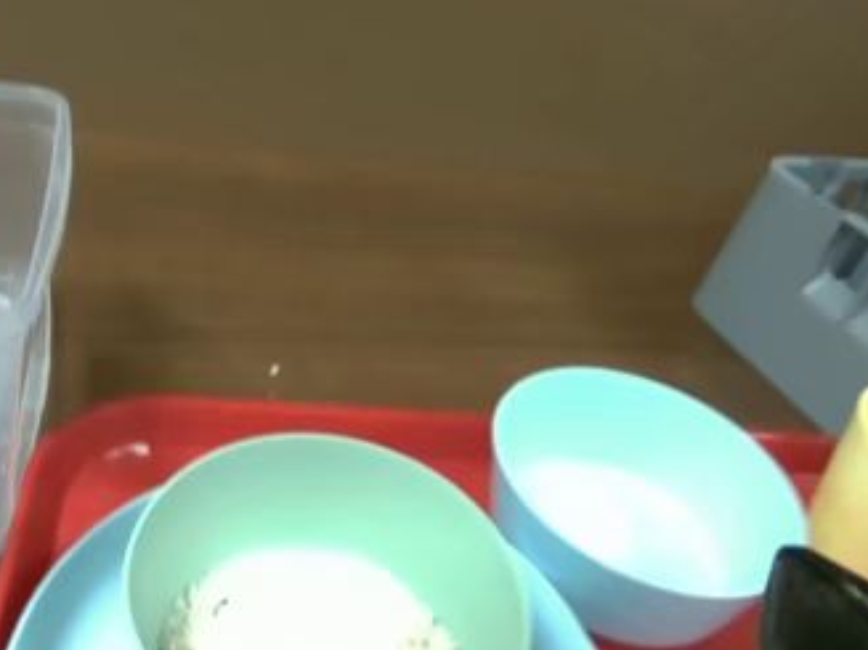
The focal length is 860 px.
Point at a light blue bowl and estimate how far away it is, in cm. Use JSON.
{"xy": [651, 513], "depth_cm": 36.9}
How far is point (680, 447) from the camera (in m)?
0.367
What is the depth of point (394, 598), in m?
0.297
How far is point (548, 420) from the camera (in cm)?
37.0
